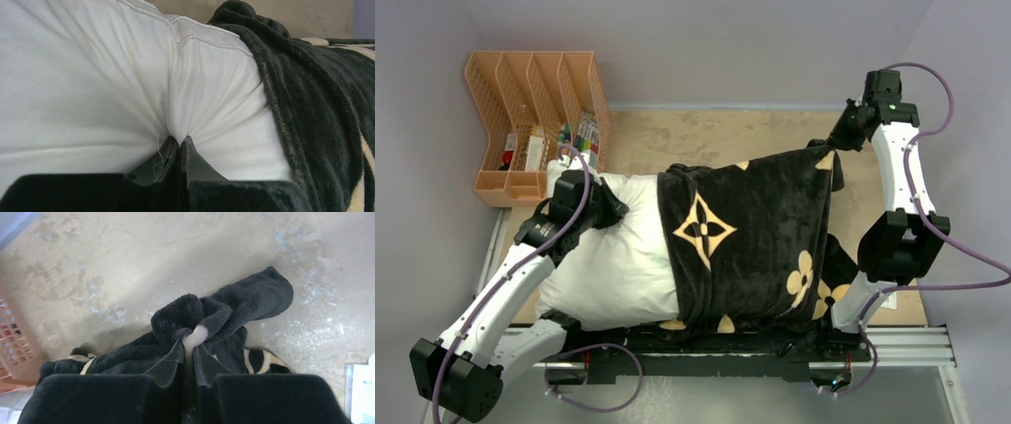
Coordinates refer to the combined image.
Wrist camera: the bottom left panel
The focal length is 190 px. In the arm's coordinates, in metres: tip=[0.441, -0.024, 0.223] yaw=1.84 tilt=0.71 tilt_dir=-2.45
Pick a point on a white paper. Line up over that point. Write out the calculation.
White paper: pixel (360, 389)
Going straight down, the gripper lands at: (229, 300)
Offset right in the image ~ 0.218 m
Offset up in the image ~ -0.136 m
Image right, in the arm's axes = (cos(yaw), sin(yaw)) = (cos(1.84), sin(1.84)) = (-0.266, 0.964)
Image up, in the arm's axes = (-sin(yaw), cos(yaw)) = (-0.964, -0.266)
Move = offset right * image right + offset up * image up = 0.218 * (-0.266, 0.964) + (-0.136) * (-0.964, -0.266) = (0.073, 0.246) m
Goal = tip + move = (0.441, -0.024) + (0.073, 0.246) = (0.514, 0.222) m
Distance to move = sqrt(0.073**2 + 0.246**2) = 0.257 m
Lined up already (within 0.02 m)? 0.257 >= 0.02, so no
